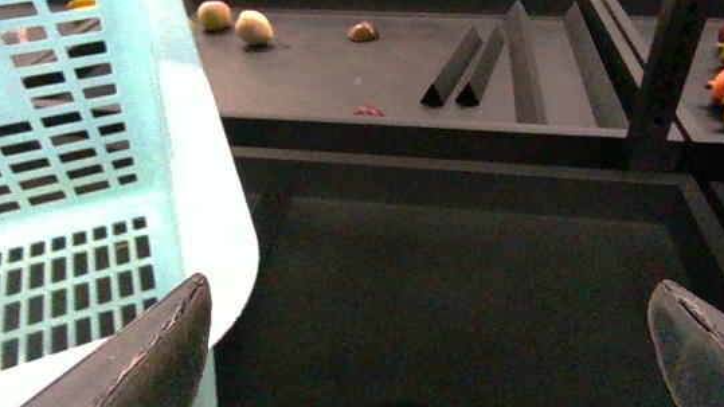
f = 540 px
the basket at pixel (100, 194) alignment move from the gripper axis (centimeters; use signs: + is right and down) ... [-21.7, 13.5]
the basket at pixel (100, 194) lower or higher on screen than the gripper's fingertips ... higher
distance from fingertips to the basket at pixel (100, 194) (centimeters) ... 35.9
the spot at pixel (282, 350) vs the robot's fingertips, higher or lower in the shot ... lower
